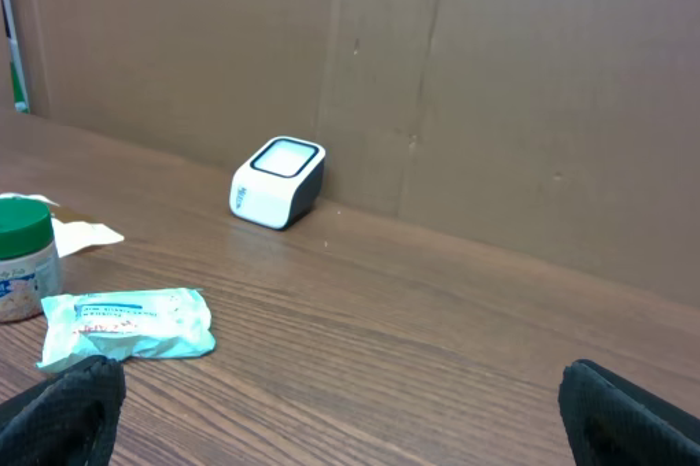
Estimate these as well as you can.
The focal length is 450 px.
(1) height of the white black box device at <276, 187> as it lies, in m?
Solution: 0.088
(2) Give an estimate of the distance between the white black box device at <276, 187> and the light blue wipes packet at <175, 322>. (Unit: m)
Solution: 0.247
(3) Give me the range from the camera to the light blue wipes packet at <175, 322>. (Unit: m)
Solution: 0.355
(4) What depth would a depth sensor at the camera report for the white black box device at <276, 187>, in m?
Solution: 0.563
